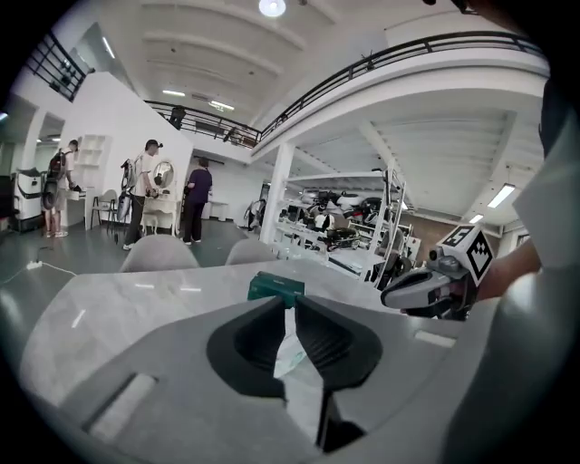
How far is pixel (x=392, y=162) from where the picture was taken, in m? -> About 1.073 meters.
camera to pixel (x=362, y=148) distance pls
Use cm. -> About 254.2 centimeters.
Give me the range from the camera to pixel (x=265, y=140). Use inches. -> About 132.7 inches.
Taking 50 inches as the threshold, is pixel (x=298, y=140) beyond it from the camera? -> Yes.
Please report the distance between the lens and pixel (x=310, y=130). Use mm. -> About 2025 millimeters.
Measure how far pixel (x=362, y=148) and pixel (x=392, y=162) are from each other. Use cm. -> About 194.2 centimeters.
